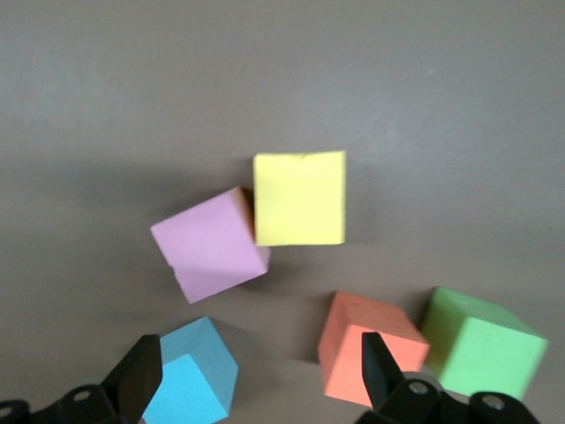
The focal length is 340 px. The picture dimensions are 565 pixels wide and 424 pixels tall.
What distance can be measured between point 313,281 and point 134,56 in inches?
9.16

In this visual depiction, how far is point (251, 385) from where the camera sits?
1.023 ft

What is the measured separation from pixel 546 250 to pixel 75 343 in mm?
421

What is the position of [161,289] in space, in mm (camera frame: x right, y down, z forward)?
(-107, 66, 297)

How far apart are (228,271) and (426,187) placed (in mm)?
174

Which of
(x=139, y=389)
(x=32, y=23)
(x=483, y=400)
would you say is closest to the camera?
(x=483, y=400)

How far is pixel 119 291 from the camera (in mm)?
297

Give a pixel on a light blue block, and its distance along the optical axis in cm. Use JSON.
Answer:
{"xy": [190, 375], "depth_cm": 24.2}

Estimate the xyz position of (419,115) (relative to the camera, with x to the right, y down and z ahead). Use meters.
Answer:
(0.108, -0.078, 0.271)

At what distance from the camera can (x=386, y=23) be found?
0.853 feet

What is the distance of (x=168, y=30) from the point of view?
262 millimetres

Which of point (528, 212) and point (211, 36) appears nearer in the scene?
point (211, 36)

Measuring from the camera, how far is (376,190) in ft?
0.923

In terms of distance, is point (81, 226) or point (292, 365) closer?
point (81, 226)

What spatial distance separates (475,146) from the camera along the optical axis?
27.5 cm

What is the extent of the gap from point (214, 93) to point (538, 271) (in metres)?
0.312

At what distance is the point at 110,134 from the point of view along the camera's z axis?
0.275 m

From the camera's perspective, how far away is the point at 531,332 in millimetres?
248

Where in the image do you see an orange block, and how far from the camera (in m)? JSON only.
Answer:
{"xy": [347, 364], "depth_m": 0.243}

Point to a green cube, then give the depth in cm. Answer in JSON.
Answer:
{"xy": [481, 353], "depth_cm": 24.5}
